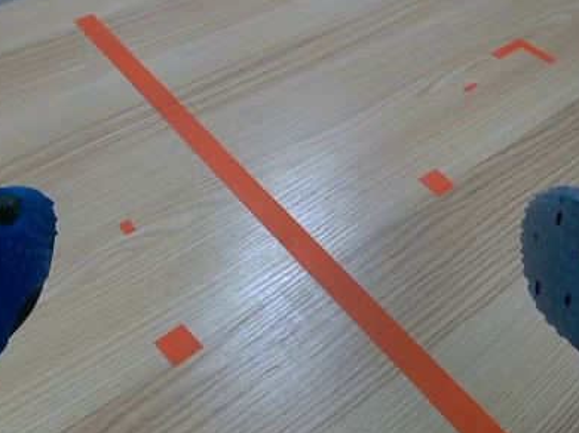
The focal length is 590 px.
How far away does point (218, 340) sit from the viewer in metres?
0.330

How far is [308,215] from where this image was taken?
0.392 m

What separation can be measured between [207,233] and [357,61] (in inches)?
8.80

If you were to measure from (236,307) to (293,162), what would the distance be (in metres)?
0.125

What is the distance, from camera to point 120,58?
479 mm

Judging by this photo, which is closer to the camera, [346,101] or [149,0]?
[346,101]

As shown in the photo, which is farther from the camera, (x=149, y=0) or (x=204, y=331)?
(x=149, y=0)

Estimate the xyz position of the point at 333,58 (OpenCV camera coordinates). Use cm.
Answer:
(3.7, -13.7, 50.4)

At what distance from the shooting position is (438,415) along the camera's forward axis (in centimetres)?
31.7

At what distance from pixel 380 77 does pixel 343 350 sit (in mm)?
254

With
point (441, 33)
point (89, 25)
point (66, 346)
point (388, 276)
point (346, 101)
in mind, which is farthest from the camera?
point (441, 33)

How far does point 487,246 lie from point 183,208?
0.200 m

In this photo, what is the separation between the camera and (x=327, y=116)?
17.94 inches

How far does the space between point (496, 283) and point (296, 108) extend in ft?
0.640

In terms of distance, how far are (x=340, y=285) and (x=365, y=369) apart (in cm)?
5.4

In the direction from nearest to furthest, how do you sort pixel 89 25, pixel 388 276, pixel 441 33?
pixel 388 276 → pixel 89 25 → pixel 441 33

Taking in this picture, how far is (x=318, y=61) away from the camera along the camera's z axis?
0.499m

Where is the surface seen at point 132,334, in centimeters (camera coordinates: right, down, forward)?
(-8.8, 6.7, 32.7)

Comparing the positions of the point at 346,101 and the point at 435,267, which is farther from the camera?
the point at 346,101

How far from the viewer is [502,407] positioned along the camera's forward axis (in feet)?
1.062

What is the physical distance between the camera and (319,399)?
315 millimetres

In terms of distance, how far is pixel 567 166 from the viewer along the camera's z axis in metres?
0.445

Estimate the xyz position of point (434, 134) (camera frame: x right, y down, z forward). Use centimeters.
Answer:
(11.0, -6.3, 45.4)
